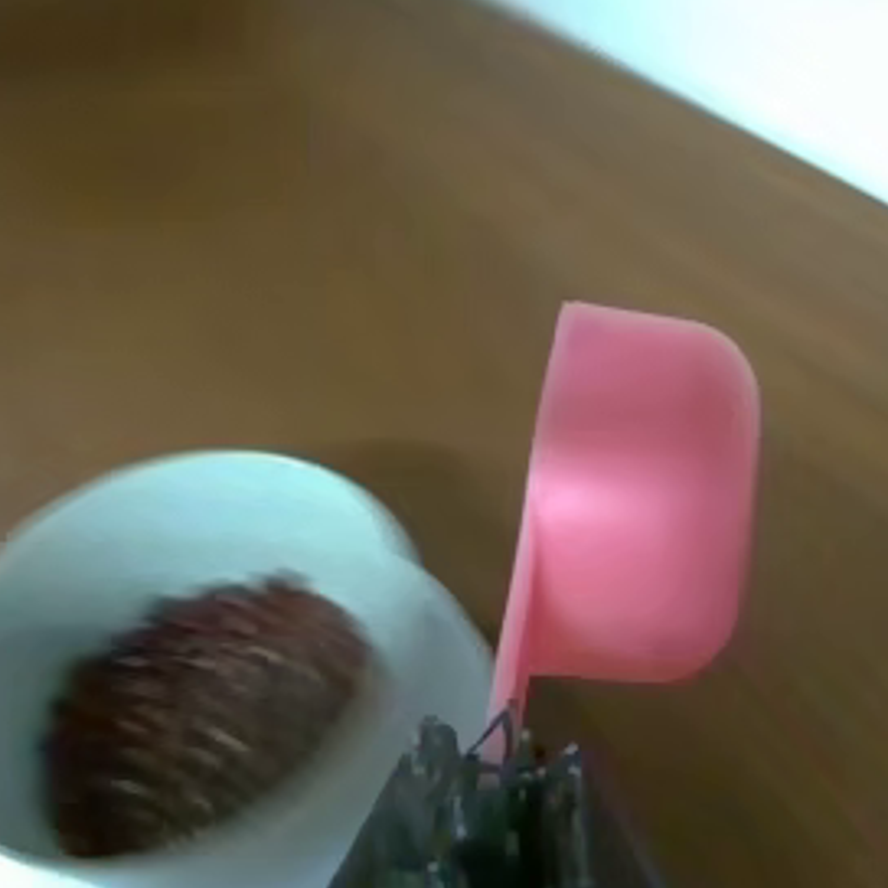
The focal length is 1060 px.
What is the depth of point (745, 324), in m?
0.452
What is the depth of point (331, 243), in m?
0.527
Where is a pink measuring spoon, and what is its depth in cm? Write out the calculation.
Position in the image: (628, 589)
Opposite edges: (610, 679), (671, 319)
Span in the image = sqrt((671 - 610)^2 + (679 - 319)^2) = 365 px
Actual span: about 4.2 cm
Distance = focal length * actual span / span in the image = 1060 * 4.2 / 365 = 12.2 cm
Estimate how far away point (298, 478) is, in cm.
29.7
